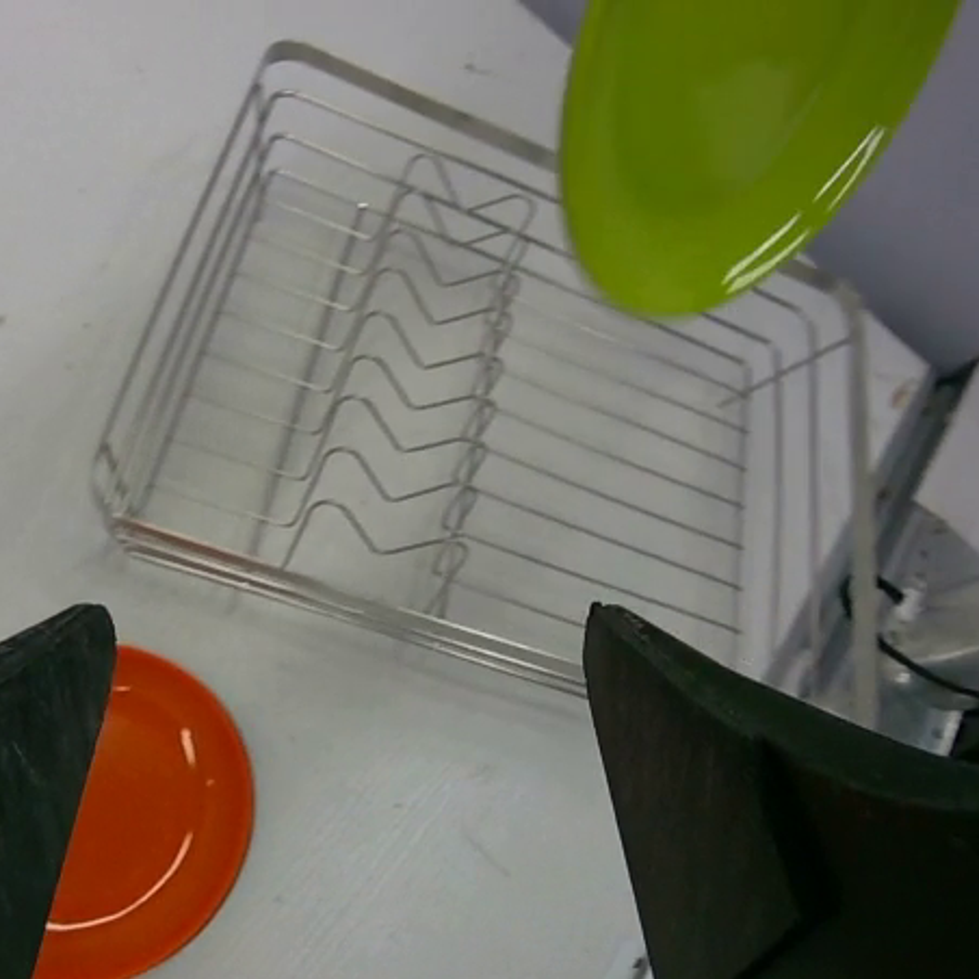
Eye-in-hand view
Sideways direction for the lime green plate at pixel (722,124) to reach alignment with the gripper, in image terms: left.
To line up with the orange plate at pixel (163,828), the gripper should sidestep left.
Sliding the orange plate at pixel (163,828) over to the lime green plate at pixel (722,124) would move it in the image in this vertical direction: up.
